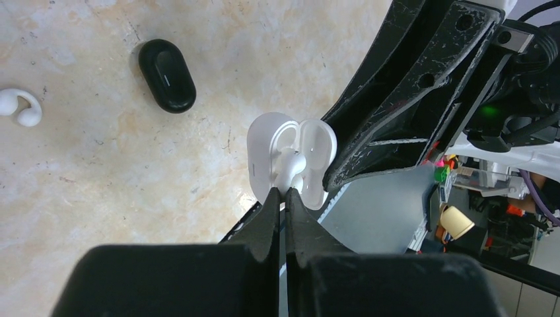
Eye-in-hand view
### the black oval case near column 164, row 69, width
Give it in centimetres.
About 3.7 cm.

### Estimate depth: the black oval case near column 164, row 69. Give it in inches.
It's roughly 9.8 in from the lens.

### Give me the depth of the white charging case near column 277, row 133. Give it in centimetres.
14.9 cm.

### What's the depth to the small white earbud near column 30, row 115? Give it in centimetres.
The camera is 20.6 cm from the small white earbud near column 30, row 115.

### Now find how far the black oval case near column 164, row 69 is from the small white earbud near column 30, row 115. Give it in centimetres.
Roughly 10.2 cm in a straight line.

